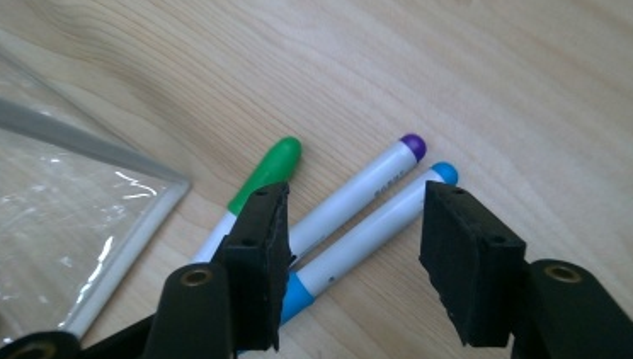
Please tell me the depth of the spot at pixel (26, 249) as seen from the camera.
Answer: 20cm from the camera.
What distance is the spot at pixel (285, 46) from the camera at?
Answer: Its depth is about 21cm.
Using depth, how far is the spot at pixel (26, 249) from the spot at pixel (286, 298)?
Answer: Approximately 14cm.
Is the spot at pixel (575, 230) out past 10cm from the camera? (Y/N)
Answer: Y
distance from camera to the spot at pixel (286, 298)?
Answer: I'd say 17cm.
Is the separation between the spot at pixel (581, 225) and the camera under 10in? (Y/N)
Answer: Y
